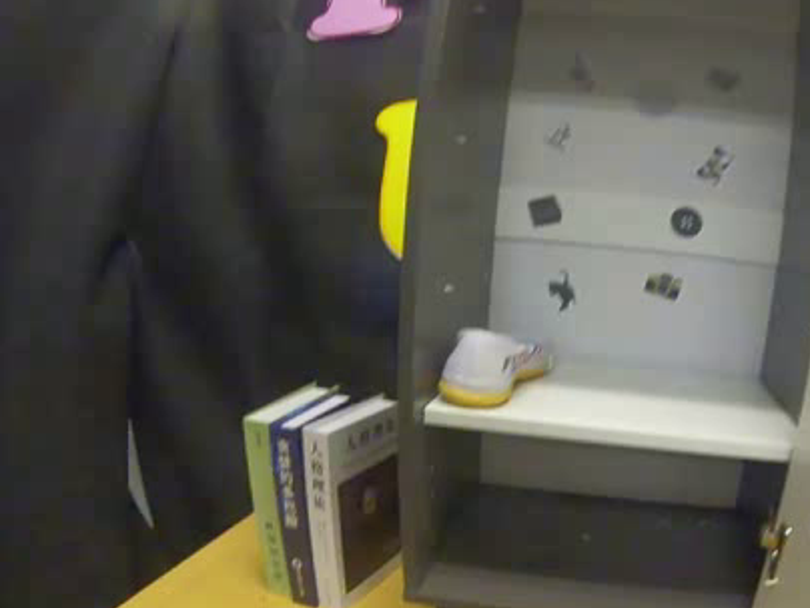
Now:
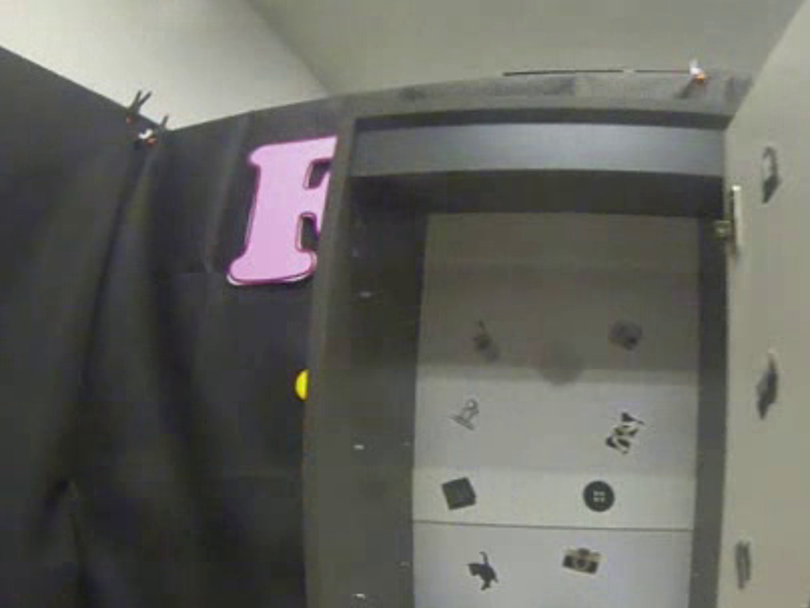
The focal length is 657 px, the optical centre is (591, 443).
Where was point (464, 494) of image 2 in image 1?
[549, 212]
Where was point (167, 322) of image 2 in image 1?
[240, 80]
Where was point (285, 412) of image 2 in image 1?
[364, 148]
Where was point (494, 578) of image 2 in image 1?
[572, 299]
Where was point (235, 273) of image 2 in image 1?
[316, 30]
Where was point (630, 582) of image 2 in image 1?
[711, 312]
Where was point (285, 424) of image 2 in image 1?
[364, 158]
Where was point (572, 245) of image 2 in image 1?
[671, 0]
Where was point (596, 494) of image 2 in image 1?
[683, 220]
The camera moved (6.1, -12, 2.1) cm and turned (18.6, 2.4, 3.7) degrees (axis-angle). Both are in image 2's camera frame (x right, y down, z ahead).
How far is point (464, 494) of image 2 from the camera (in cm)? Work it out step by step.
Same point in image 1: (549, 212)
Lens distortion: too large to triangulate
Depth by eye: about 78.8 cm
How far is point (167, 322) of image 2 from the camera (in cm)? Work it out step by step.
Same point in image 1: (240, 80)
Lens distortion: too large to triangulate
Depth by eye: about 88.0 cm
